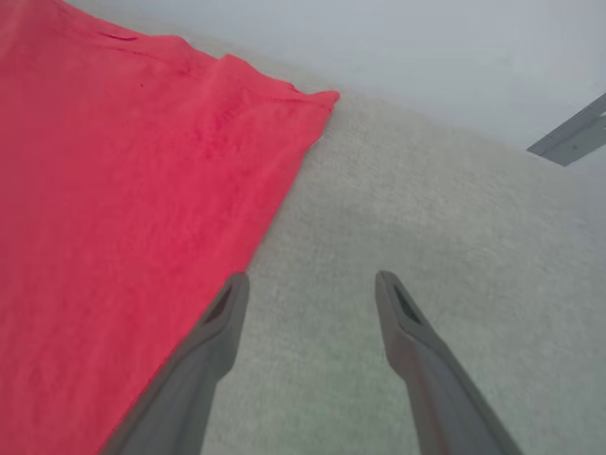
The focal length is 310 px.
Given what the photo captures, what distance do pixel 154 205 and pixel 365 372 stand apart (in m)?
0.19

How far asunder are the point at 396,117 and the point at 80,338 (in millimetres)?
273

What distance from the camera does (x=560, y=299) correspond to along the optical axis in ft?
0.73

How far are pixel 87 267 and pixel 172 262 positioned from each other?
2.16 inches

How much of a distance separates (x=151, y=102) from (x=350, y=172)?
0.17 meters

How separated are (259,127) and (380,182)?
103 millimetres

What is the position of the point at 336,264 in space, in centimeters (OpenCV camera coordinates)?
(2.3, 2.6, 21.4)

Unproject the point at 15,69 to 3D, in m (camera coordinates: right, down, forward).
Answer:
(-0.231, -0.127, 0.239)

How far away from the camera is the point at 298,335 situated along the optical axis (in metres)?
0.20

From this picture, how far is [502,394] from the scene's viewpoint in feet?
0.67

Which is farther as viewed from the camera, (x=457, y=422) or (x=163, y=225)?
(x=163, y=225)

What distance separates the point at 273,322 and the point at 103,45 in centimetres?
27.0

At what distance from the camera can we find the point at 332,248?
21.7cm

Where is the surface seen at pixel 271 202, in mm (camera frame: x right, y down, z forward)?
(-22, -18, 221)

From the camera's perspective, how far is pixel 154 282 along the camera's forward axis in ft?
0.70

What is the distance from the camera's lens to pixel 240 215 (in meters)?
0.22

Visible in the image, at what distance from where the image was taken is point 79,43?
0.26m

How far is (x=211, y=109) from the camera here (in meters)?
0.24

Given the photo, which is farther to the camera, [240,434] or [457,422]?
[240,434]

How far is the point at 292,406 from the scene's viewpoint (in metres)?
0.19
